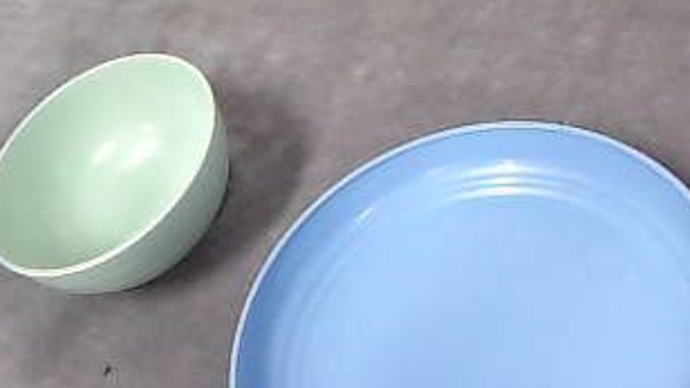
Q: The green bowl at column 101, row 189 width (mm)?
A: Maybe 131 millimeters.
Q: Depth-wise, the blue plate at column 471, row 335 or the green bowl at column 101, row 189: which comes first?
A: The closer one is the blue plate.
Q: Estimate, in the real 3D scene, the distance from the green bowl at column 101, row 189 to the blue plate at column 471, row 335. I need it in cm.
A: It comes to 24.0 centimeters.
